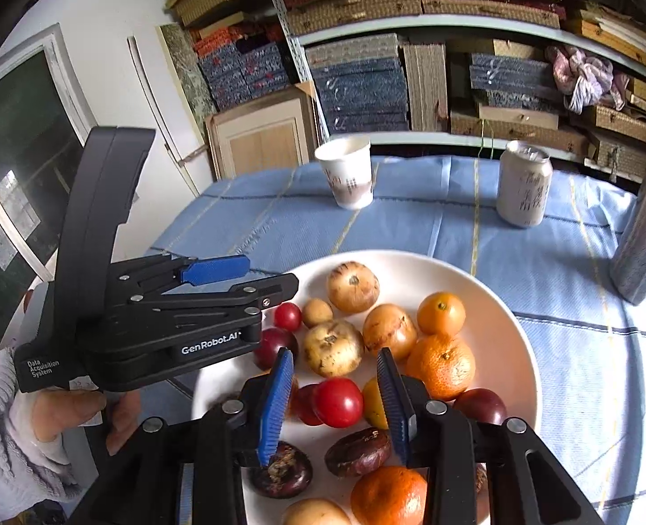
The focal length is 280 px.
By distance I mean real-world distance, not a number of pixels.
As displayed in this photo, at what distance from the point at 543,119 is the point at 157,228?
1790 mm

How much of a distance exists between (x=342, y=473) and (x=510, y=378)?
0.418ft

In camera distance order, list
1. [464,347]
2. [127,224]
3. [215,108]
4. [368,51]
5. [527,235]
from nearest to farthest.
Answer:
[464,347] < [527,235] < [368,51] < [127,224] < [215,108]

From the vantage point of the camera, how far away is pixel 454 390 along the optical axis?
0.141m

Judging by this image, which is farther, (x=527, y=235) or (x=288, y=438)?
(x=527, y=235)

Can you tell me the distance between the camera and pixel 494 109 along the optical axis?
2.595ft

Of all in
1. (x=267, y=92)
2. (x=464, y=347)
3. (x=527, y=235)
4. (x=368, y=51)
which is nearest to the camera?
(x=464, y=347)

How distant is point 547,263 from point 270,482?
1.054 ft

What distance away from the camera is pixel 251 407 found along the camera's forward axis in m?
0.077

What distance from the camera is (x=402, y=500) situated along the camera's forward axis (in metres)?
0.096

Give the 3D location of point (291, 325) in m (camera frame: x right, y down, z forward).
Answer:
(-0.026, 0.052, 0.226)

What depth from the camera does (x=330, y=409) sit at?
0.144 m

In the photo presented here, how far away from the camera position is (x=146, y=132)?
79 millimetres

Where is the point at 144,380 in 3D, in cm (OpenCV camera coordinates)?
(-7.1, 4.4, 8.4)

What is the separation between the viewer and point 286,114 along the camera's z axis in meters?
1.095

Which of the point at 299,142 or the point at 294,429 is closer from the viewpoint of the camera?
the point at 294,429

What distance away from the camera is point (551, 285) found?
0.202 meters

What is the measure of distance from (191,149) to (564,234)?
1.582 metres

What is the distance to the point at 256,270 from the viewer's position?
1.094ft

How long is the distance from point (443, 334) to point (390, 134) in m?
1.142

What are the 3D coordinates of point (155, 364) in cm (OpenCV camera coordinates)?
(-6.7, 3.8, 8.8)

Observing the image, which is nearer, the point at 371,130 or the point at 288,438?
the point at 288,438

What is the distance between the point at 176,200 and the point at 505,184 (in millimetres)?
1443
